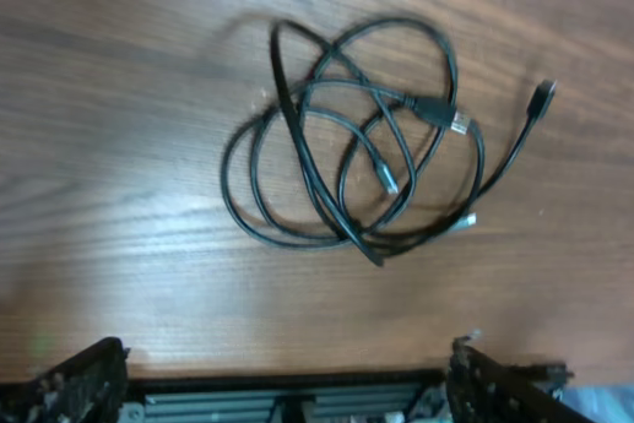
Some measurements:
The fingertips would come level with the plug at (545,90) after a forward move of 8.2 inches.
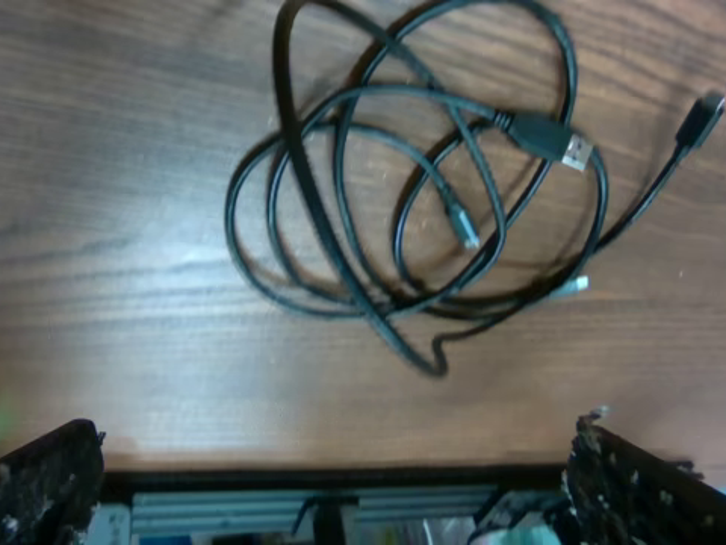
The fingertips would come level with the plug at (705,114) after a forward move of 6.3 inches.
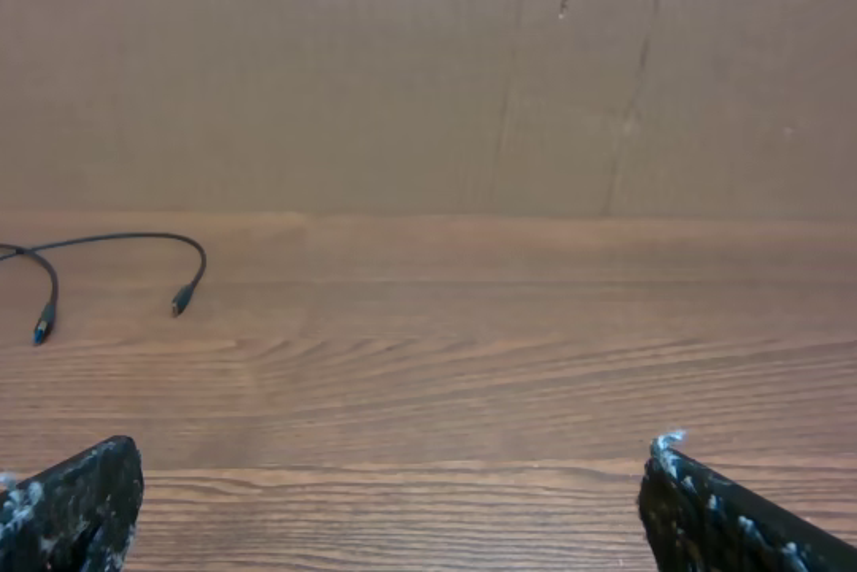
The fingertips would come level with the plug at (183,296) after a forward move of 12.4 inches.
